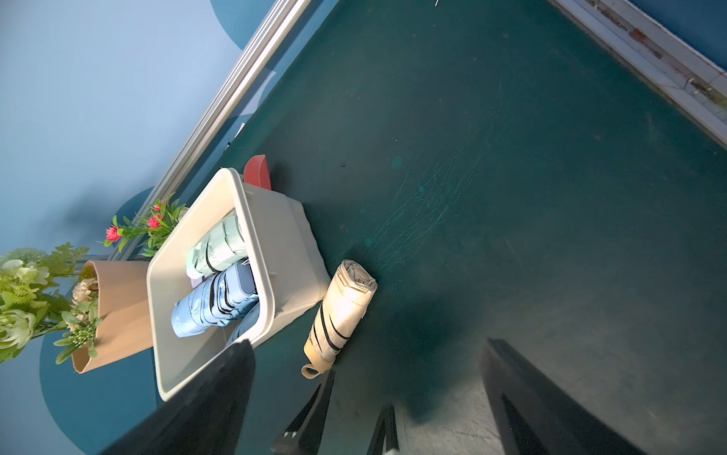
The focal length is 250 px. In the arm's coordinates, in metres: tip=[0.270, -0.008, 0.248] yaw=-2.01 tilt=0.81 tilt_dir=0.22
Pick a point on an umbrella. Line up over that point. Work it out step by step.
Umbrella: at (341, 311)
Where the gripper would land: (476, 294)
Offset right in the image: about -0.169 m
Offset up in the image: about -0.031 m
Image right, in the arm's axes = (cos(yaw), sin(yaw)) = (cos(-2.01), sin(-2.01)) = (-0.425, -0.905)
Image up, in the arm's axes = (-sin(yaw), cos(yaw)) = (0.905, -0.425)
Move = offset right * image right + offset up * image up = -0.169 * (-0.425, -0.905) + (-0.031) * (0.905, -0.425) = (0.044, 0.166) m
Target = tip + move = (0.270, -0.008) + (0.044, 0.166) = (0.314, 0.158) m
Distance to move = sqrt(0.044^2 + 0.166^2) = 0.172 m
Already lined up (within 0.02 m)? 0.172 >= 0.02, so no
